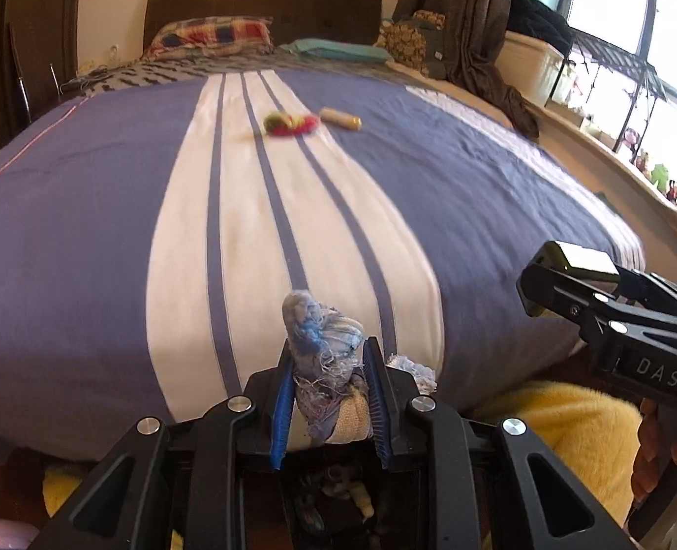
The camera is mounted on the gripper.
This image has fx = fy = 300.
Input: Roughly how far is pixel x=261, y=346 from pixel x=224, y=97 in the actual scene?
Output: 561 mm
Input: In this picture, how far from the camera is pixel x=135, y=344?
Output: 152 mm
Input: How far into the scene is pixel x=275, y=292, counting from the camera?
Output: 186 mm
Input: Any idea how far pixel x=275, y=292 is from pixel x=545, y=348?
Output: 313 mm
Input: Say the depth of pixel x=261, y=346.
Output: 176 mm
